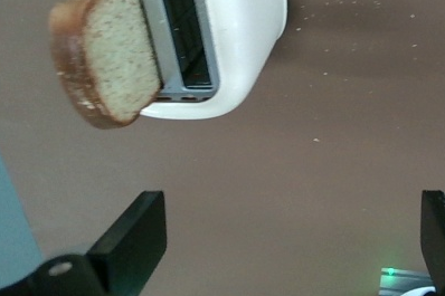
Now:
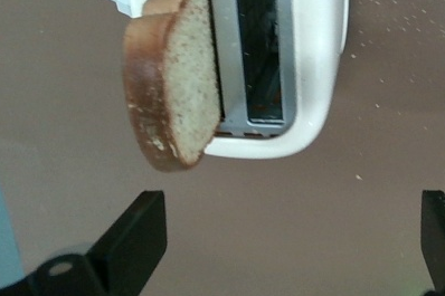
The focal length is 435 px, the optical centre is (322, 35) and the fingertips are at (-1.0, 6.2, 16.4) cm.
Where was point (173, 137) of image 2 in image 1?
[101, 99]
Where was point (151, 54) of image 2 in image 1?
[71, 30]
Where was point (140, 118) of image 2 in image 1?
[68, 83]
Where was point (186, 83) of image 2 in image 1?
[113, 54]
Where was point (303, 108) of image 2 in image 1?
[226, 74]
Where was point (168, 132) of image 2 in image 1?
[94, 94]
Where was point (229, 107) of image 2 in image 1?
[167, 76]
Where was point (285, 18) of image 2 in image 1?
out of view
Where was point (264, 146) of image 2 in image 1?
[197, 108]
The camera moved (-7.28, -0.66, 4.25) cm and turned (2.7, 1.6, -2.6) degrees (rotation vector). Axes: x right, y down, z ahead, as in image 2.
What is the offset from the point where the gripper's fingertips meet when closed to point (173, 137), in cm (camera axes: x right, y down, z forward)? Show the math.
In image 1: (101, 99)
Lens distortion: small
Corrected for the turn = (101, 99) rotated by (-2.7, -1.6, 2.6) degrees = (81, 111)
Disparity in x = 81 − 173 = -92 px
Pixels from centre = 81 − 322 = -241 px
Depth = (focal length × move right − pixels from centre × move ahead) ÷ disparity = (435 × (-7.28) − (-241) × 4.25) ÷ (-92) = (-3166.8 − (-1024.25)) ÷ (-92) = -2142.55 ÷ (-92) = 23.3 cm
Right of the camera = (x − centre x) × depth ÷ focal length = (173 − 322) × 23.3 ÷ 435 = -8.0 cm
Down from the camera = (y − centre y) × depth ÷ focal length = (137 − 35) × 23.3 ÷ 435 = 5.5 cm
Offset = (right, down, depth) − fingertips = (-8.0, 5.5, 23.3) − (-1.0, 6.2, 16.4) = (-7.0, -0.7, 6.9) cm
Would the fingertips close on that exact spot? no
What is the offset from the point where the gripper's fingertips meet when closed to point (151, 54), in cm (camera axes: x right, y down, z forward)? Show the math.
In image 1: (71, 30)
Lens distortion: small
Corrected for the turn = (71, 30) rotated by (-2.7, -1.6, 2.6) degrees = (55, 39)
Disparity in x = 55 − 151 = -96 px
Pixels from centre = 55 − 322 = -267 px
Depth = (focal length × move right − pixels from centre × move ahead) ÷ disparity = (435 × (-7.28) − (-267) × 4.25) ÷ (-96) = (-3166.8 − (-1134.75)) ÷ (-96) = -2032.05 ÷ (-96) = 21.2 cm
Right of the camera = (x − centre x) × depth ÷ focal length = (151 − 322) × 21.2 ÷ 435 = -8.3 cm
Down from the camera = (y − centre y) × depth ÷ focal length = (54 − 35) × 21.2 ÷ 435 = 0.9 cm
Offset = (right, down, depth) − fingertips = (-8.3, 0.9, 21.2) − (-1.0, 6.2, 16.4) = (-7.3, -5.3, 4.8) cm
Would the fingertips close on that exact spot? no
